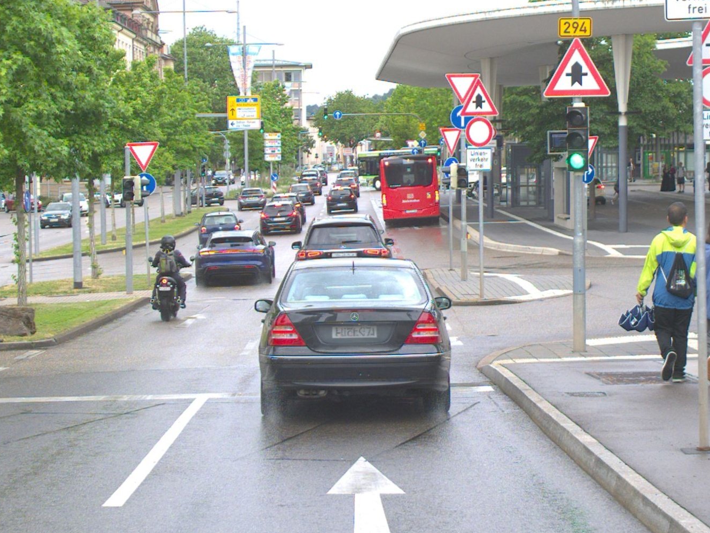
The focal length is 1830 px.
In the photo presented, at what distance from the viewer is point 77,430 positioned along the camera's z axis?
15605 mm

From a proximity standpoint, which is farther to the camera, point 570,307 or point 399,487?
point 570,307

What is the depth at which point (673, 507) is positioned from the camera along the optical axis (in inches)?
392

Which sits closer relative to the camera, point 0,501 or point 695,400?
point 0,501

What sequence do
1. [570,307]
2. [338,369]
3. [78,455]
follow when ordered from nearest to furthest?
[78,455], [338,369], [570,307]

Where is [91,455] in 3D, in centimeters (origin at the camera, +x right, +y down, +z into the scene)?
(-202, 143, 1399)

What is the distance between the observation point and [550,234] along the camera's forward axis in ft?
212

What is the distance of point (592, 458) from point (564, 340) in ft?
40.7

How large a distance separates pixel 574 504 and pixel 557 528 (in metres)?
1.12

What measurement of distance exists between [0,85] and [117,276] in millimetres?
21310

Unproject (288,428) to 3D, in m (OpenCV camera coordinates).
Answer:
(-0.56, 1.35, 15.37)

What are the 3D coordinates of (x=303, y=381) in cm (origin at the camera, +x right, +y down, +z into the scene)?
(-43, 95, 1511)

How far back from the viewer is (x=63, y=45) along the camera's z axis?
29.6 meters

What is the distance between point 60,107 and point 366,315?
22015 mm

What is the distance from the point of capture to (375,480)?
39.7 ft

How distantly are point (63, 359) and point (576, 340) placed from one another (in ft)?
23.0

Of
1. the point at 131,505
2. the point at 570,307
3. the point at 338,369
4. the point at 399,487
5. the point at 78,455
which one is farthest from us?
the point at 570,307

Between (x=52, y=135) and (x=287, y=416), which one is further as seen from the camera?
(x=52, y=135)

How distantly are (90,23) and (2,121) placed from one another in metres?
3.26

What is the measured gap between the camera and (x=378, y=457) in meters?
13.3

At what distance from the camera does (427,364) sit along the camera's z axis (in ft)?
49.5

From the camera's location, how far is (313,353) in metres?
15.0

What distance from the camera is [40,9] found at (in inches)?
1151
